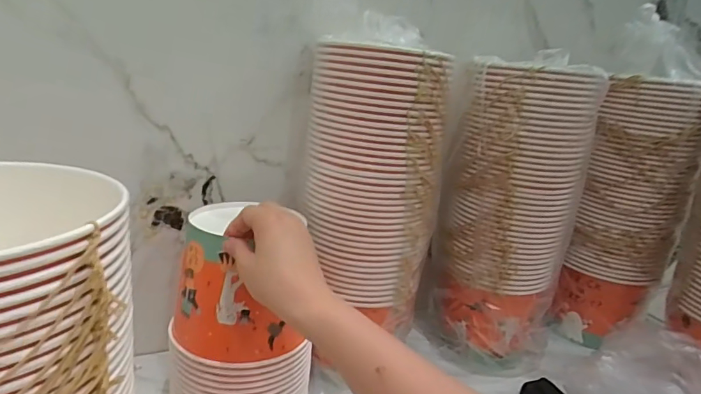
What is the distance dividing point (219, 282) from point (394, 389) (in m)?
0.220

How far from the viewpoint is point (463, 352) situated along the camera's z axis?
2.214 ft

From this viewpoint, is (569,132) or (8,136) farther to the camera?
(569,132)

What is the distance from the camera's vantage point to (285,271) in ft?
1.264

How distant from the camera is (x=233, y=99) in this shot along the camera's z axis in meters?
0.593

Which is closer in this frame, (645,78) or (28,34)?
(28,34)

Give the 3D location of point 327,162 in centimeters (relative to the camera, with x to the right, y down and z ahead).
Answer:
(-2.7, -4.1, 54.2)

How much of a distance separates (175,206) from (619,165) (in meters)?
0.633

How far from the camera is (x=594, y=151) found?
2.313ft

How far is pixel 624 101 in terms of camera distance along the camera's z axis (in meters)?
0.667

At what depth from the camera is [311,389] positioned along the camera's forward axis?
591 millimetres

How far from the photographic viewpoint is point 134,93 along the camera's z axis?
21.38 inches

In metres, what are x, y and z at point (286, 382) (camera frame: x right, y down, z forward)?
(-0.072, 0.207, 0.516)

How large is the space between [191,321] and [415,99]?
338 mm

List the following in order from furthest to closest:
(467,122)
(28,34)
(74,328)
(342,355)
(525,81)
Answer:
(467,122)
(525,81)
(28,34)
(342,355)
(74,328)

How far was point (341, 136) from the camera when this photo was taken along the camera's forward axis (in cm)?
53.5

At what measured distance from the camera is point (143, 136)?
1.843 ft

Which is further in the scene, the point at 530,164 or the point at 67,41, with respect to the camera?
the point at 530,164

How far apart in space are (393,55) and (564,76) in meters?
0.216

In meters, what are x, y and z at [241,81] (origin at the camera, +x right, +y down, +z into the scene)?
(-0.139, -0.147, 0.591)

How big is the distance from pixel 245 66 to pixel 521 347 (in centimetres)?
54.5

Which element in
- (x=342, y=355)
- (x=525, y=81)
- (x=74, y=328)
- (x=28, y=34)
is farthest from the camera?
(x=525, y=81)

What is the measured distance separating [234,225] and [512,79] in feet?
1.257
